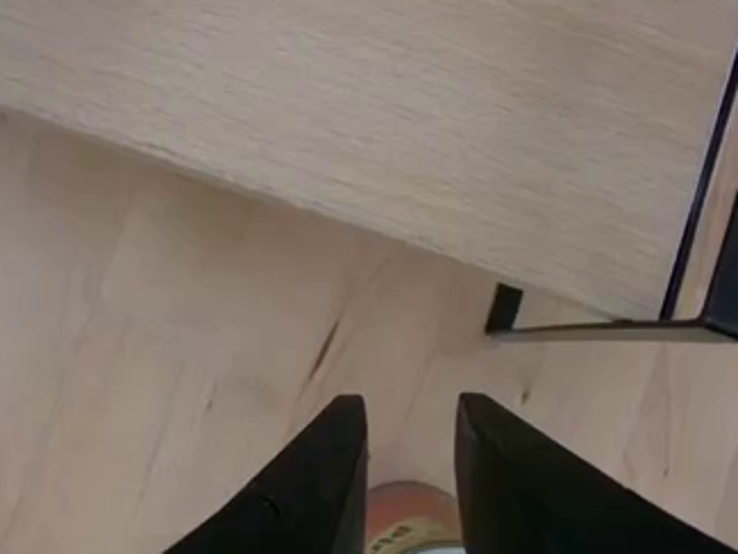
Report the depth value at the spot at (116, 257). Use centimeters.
30.9

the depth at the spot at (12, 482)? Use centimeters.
29.7

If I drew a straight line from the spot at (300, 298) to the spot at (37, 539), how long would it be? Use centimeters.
14.8

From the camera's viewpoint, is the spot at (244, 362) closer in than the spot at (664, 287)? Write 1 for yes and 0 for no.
0

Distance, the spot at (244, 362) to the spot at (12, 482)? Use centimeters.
10.8

